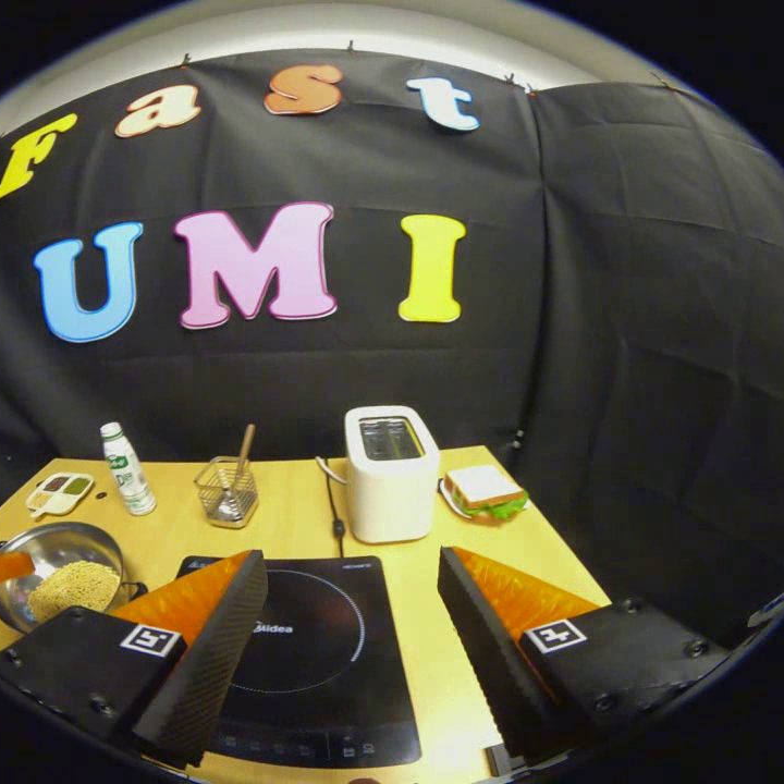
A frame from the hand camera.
Looking at the white toaster, how wide is it? I need it in inches. Answer in JSON. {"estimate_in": 4.8}
Give me the direct distance from the sandwich seen at (482, 491) to the white toaster seen at (390, 448). I need it in inches. Answer in JSON. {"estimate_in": 7.2}
